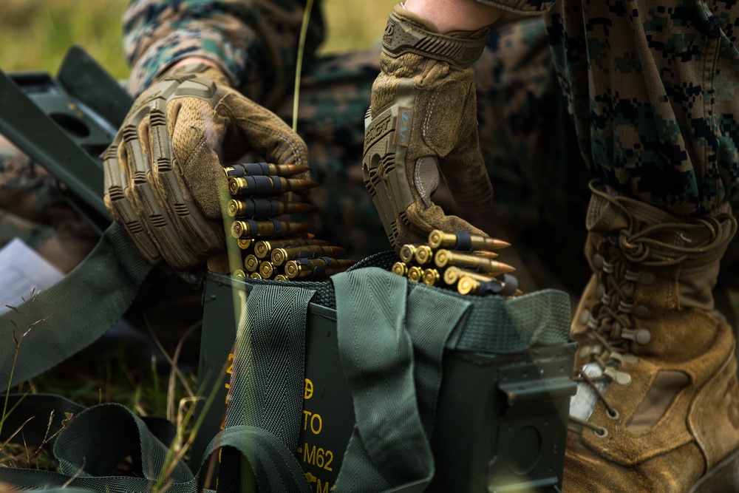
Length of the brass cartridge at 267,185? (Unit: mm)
72
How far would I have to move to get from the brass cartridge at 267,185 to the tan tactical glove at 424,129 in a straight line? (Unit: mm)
144
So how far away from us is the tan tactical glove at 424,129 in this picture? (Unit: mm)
925
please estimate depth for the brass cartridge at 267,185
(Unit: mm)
983
